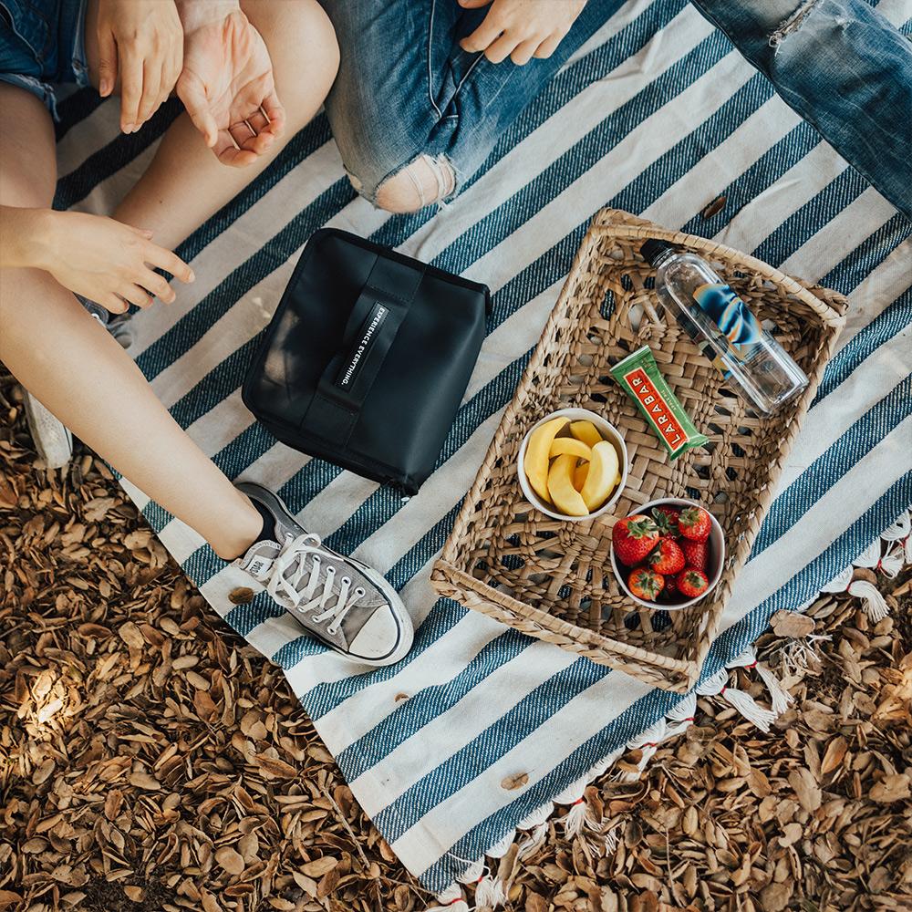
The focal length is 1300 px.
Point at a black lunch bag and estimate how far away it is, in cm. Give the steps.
Location: (367, 359)
Edge pixels: (342, 467), (393, 252)
Size in the image = √((393 - 342)² + (467 - 252)²) = 221 px
Physical size ≈ 24.5 cm
Distance = focal length · physical size / size in the image = 1300 · 24.5 / 221 = 144.1 cm
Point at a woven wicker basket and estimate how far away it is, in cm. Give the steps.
Location: (713, 475)
Edge pixels: (545, 639), (728, 249)
Size in the image = √((728 - 545)² + (639 - 249)²) = 431 px
Physical size ≈ 47.6 cm
Distance = focal length · physical size / size in the image = 1300 · 47.6 / 431 = 143.6 cm
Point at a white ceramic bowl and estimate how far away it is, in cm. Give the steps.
Location: (606, 435)
Edge pixels: (537, 509), (609, 422)
Size in the image = √((609 - 537)² + (509 - 422)²) = 113 px
Physical size ≈ 12.2 cm
Distance = focal length · physical size / size in the image = 1300 · 12.2 / 113 = 140.4 cm
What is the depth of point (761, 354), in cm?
140.4
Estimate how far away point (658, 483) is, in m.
1.446
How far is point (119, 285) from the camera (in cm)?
126.4
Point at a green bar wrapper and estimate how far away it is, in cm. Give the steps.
Location: (658, 402)
Edge pixels: (627, 357), (689, 449)
Size in the image = √((689 - 627)² + (449 - 357)²) = 111 px
Physical size ≈ 12.1 cm
Distance = focal length · physical size / size in the image = 1300 · 12.1 / 111 = 141.7 cm
